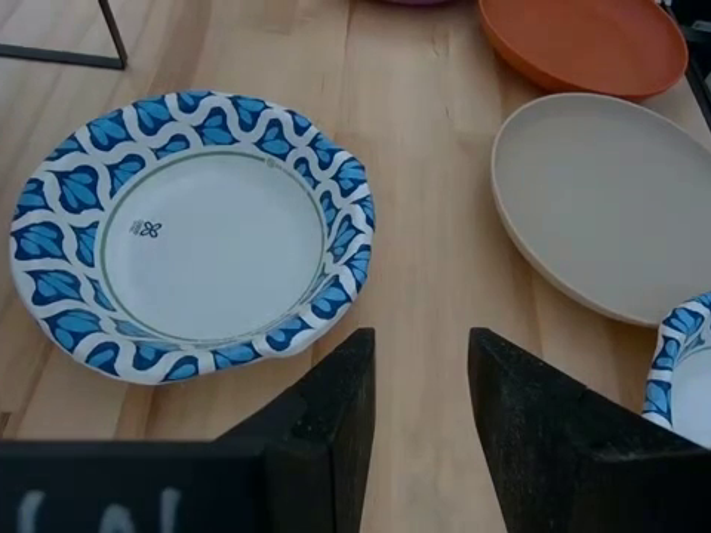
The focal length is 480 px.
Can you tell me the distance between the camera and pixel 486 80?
16.26 inches

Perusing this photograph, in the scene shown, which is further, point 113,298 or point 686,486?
point 113,298

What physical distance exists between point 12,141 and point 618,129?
43.7 centimetres

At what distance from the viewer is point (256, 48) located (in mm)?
400

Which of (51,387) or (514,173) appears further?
(514,173)

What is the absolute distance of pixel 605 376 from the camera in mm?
283

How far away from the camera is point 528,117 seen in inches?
13.95

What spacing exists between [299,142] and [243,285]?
9.6 cm

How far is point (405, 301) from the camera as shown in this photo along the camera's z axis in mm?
296

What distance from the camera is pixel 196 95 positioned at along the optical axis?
1.006 ft

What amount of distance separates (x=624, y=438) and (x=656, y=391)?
0.725 feet

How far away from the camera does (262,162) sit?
32.3 centimetres

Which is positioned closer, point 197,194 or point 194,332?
point 194,332

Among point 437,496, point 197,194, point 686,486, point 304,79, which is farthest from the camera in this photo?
point 304,79

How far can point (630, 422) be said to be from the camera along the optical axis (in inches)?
2.45

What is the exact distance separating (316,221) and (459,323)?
0.365 feet

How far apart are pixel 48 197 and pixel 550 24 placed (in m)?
0.444

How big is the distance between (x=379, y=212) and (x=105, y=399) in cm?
19.4

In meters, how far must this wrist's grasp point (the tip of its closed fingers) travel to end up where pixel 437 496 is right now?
0.166

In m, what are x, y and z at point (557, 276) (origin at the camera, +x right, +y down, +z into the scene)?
(0.121, 0.006, 0.281)

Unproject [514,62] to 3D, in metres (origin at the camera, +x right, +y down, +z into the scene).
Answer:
(0.134, -0.172, 0.397)

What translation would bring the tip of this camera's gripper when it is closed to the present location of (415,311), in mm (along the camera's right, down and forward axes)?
(20, 8, 184)

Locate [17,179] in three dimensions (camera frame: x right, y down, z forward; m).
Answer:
(-0.210, -0.054, 0.310)

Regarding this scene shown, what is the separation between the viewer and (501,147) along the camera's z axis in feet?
1.106

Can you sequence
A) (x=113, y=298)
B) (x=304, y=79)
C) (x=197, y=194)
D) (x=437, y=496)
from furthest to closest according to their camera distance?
(x=304, y=79) > (x=197, y=194) > (x=113, y=298) > (x=437, y=496)

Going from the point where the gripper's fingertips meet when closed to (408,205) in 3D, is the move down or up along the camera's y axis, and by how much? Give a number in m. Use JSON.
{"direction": "up", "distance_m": 0.063}

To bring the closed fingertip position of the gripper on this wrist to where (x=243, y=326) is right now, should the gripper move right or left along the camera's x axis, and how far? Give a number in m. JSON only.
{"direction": "left", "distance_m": 0.079}
